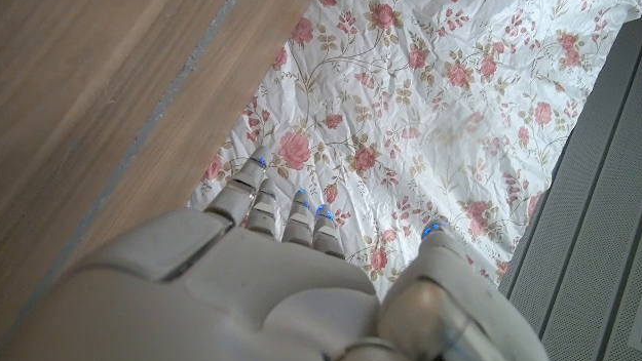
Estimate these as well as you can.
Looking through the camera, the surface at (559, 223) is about 120 centimeters away.
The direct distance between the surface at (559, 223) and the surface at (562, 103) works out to 89 centimeters.
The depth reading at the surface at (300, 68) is 57 centimeters.
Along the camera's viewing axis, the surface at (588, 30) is 69 centimeters out.
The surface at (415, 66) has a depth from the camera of 59 centimeters.
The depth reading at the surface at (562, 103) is 67 centimeters.
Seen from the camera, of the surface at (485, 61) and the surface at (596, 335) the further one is the surface at (596, 335).
